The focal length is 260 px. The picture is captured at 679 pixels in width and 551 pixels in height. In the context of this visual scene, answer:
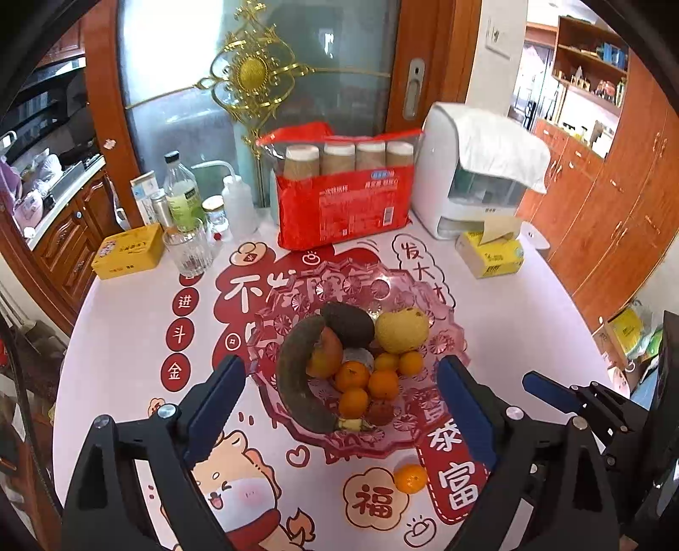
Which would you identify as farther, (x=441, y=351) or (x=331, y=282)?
(x=331, y=282)

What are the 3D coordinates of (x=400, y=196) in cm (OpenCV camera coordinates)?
(12.7, -18.6, 49.6)

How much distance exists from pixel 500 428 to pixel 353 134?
622 millimetres

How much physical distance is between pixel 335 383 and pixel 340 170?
338mm

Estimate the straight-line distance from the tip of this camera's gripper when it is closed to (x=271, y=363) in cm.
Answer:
19.0

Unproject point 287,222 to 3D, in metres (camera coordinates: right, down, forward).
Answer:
(-0.089, -0.115, 0.449)

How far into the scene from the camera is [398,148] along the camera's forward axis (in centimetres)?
44.2

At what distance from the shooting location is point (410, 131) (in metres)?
0.444

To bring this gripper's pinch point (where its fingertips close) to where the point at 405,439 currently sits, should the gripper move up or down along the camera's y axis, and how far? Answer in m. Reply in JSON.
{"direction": "down", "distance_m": 0.125}

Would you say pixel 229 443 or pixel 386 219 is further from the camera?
pixel 386 219

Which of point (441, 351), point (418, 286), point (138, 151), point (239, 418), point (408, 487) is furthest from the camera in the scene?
point (138, 151)

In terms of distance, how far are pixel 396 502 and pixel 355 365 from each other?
7.56 inches

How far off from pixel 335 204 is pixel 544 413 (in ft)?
1.722

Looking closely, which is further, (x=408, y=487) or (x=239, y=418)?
(x=239, y=418)

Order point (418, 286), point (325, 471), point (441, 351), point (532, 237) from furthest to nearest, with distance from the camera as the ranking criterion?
point (532, 237), point (418, 286), point (441, 351), point (325, 471)

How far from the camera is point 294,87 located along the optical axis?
42.2cm

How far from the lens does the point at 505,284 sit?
1.581 ft

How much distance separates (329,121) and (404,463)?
0.648 metres

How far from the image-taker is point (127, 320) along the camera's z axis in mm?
367

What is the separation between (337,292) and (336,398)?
15.7 centimetres

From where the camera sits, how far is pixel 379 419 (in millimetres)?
267

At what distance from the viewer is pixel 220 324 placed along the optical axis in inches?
15.17

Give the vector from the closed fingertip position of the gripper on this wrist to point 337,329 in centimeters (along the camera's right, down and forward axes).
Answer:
(-0.1, 2.1, 21.1)

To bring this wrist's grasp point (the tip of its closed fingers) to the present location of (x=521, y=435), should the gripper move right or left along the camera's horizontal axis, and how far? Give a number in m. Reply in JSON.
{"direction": "right", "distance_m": 0.055}

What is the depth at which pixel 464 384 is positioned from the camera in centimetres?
8.5

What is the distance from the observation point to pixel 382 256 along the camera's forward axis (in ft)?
1.668

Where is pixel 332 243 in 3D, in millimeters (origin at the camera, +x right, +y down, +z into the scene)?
(-12, -88, 523)
